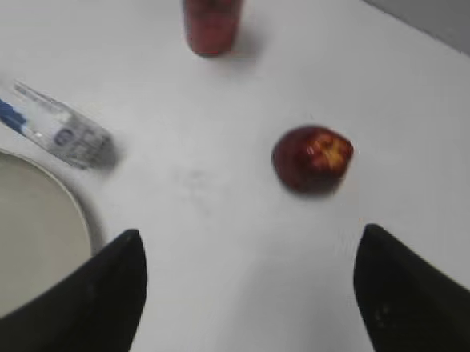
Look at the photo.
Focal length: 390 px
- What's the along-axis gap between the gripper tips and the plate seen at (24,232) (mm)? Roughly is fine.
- ~227 millimetres
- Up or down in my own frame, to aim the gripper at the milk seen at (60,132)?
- down
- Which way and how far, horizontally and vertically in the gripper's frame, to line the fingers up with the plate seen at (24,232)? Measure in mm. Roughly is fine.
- 214 millimetres to the left, 130 millimetres down
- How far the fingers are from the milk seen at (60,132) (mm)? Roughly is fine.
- ~244 millimetres
